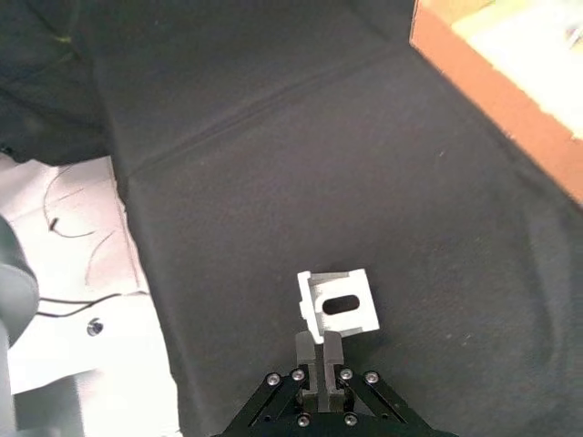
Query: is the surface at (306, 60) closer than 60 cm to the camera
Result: Yes
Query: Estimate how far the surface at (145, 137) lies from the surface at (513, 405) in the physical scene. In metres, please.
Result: 0.317 m
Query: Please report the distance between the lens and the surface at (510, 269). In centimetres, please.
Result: 21.9 cm
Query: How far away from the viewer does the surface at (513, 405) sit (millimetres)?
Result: 191 mm
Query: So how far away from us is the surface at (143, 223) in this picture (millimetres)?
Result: 271 mm
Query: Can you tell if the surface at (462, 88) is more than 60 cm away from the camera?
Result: No
